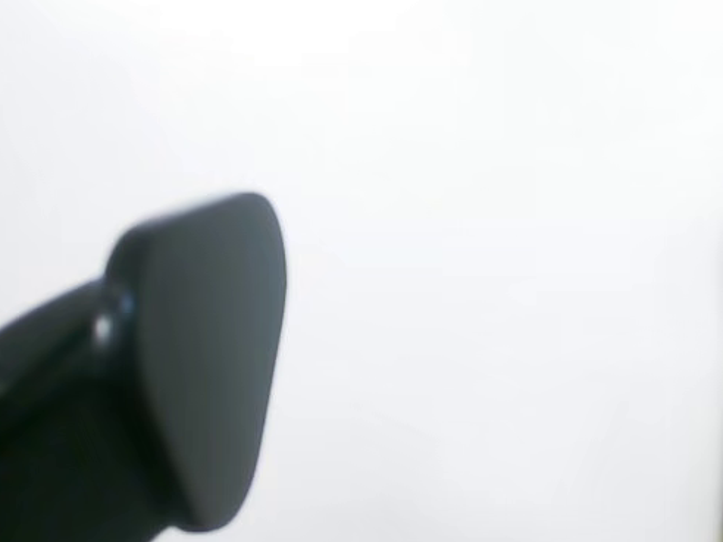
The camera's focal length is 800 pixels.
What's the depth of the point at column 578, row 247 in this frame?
about 25.5 cm
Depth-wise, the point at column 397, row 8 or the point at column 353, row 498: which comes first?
the point at column 397, row 8
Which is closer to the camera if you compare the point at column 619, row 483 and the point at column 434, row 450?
the point at column 619, row 483
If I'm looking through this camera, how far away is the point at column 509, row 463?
about 29.3 cm
